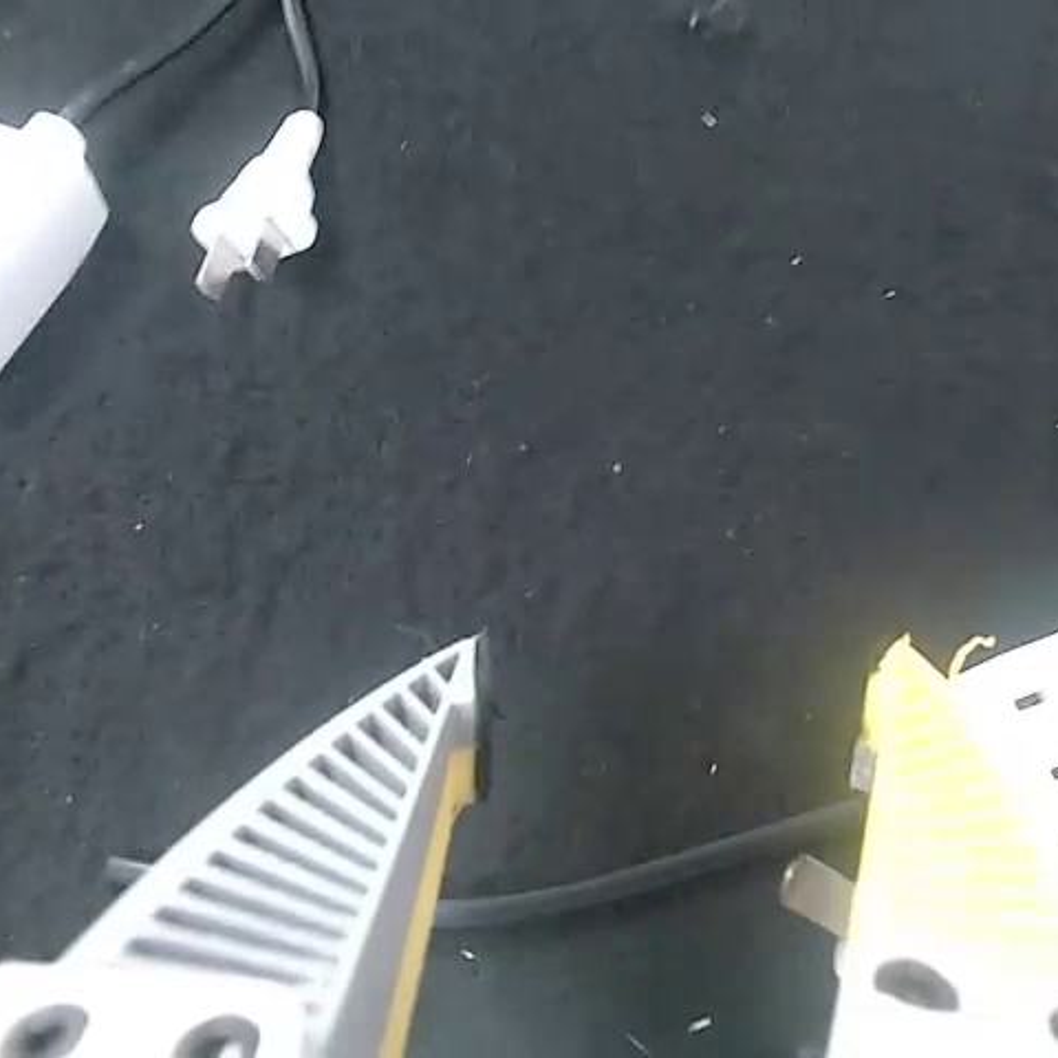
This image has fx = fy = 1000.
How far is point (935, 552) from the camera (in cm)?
20.0
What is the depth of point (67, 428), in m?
0.198
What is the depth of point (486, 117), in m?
0.244
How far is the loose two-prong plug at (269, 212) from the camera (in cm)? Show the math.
Actual size ≈ 2.1 cm
Edge pixels: (233, 179), (308, 248)
Size in pixels = √((308 − 233)² + (248 − 179)²) = 102 px
Depth = focal length × actual size / size in pixels = 1000 × 2.1 / 102 = 20.6 cm
